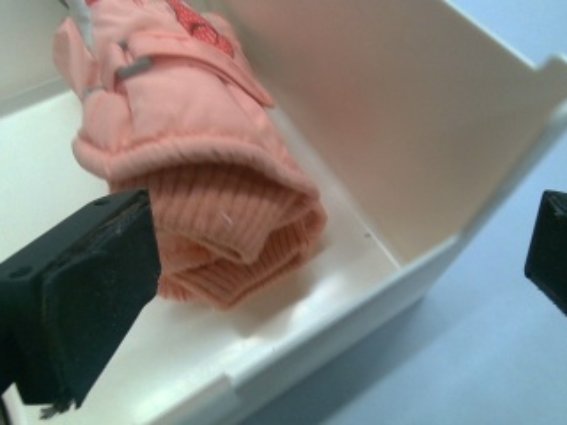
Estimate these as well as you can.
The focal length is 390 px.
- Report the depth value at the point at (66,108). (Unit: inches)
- Roughly 11.4 in
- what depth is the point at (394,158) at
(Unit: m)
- Roughly 0.179 m
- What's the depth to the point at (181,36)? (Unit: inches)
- Roughly 6.2 in
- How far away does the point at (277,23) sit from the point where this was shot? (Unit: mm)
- Roughly 224 mm
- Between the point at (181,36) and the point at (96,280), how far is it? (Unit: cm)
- Roughly 12.0 cm
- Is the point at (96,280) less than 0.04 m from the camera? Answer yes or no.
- No
